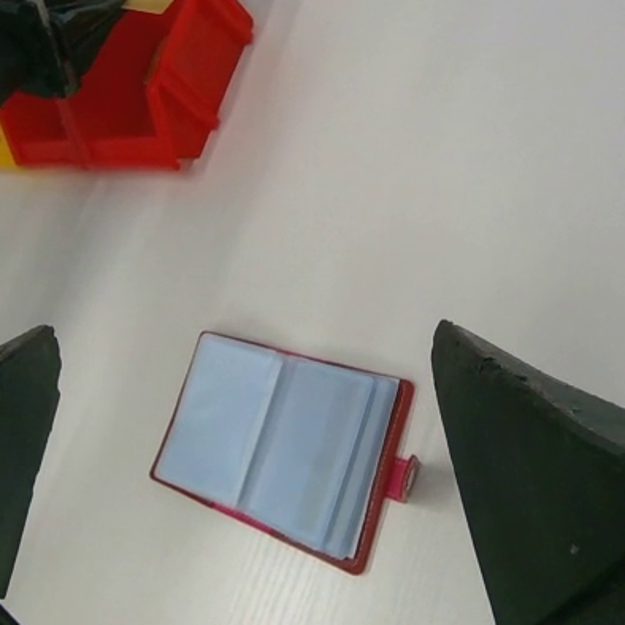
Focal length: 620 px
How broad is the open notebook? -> I'd estimate 98 mm.
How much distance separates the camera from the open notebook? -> 356 mm, roughly.
